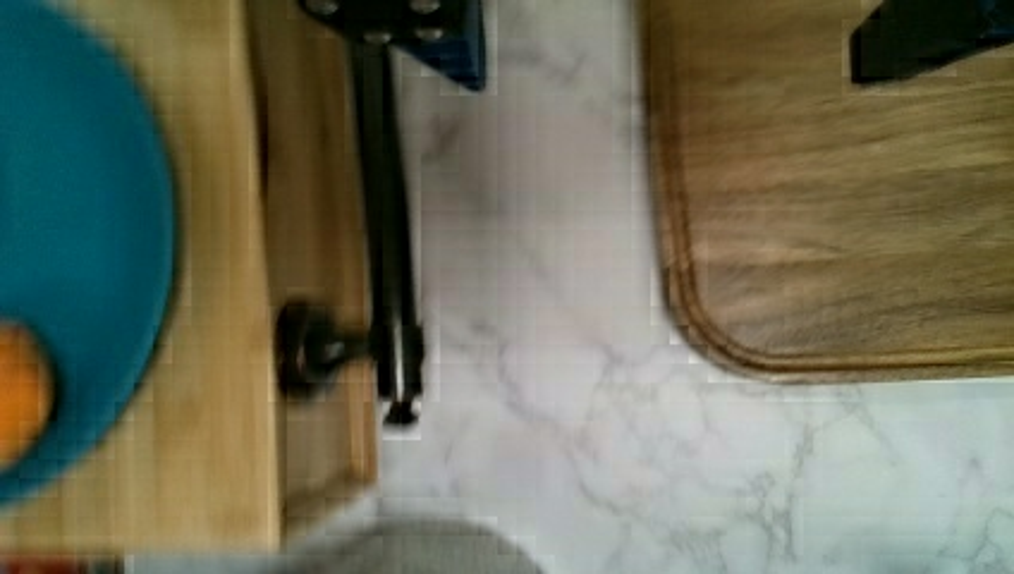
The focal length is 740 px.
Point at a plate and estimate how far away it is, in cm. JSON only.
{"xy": [72, 240], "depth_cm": 32.2}
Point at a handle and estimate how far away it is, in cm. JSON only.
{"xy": [388, 240], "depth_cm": 34.1}
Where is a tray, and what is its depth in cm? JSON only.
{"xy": [838, 204], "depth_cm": 38.6}
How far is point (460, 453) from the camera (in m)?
0.422
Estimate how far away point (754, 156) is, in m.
0.394
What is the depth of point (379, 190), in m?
0.343
